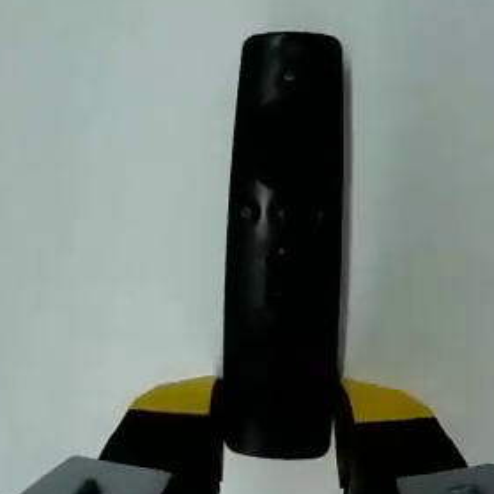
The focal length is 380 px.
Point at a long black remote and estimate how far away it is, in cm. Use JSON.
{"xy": [280, 388], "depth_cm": 11.1}
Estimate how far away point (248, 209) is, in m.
0.120
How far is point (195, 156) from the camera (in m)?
0.138
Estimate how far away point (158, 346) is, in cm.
12.8
